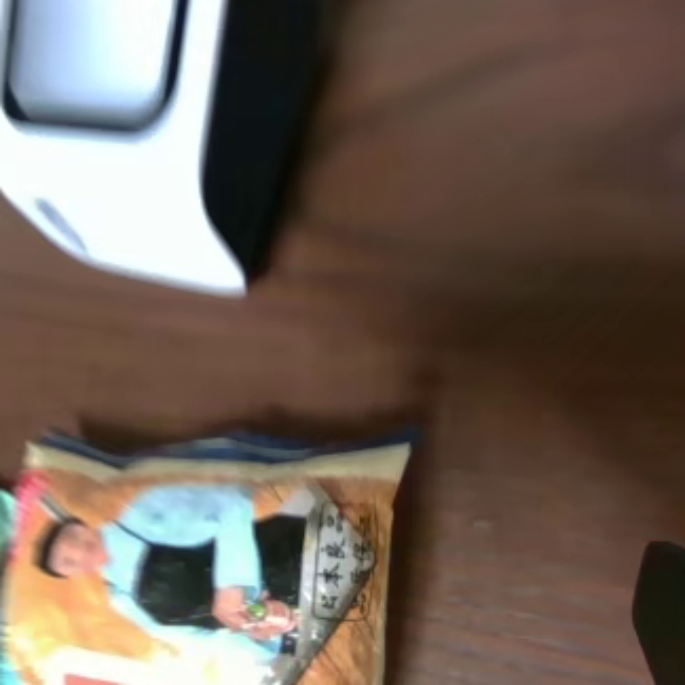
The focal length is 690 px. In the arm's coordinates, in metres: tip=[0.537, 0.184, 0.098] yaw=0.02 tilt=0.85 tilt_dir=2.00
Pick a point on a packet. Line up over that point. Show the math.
Packet: at (197, 578)
Where the gripper would land: (425, 618)
Error right in the picture ≈ -0.045 m
Error up in the picture ≈ 0.009 m
Picture right, in the arm's axes = (cos(yaw), sin(yaw)) = (cos(0.02), sin(0.02)) = (1.000, 0.020)
Picture up, in the arm's axes = (-sin(yaw), cos(yaw)) = (-0.020, 1.000)
Move = error right × picture right + error up × picture up = -0.045 × (1.000, 0.020) + 0.009 × (-0.020, 1.000) = (-0.045, 0.008) m
Target = tip + move = (0.537, 0.184) + (-0.045, 0.008) = (0.492, 0.192) m
Length of the move = √((-0.045)² + 0.008²) = 0.046 m
Lined up before moving (within 0.02 m)? 0.046 ≥ 0.02, so no
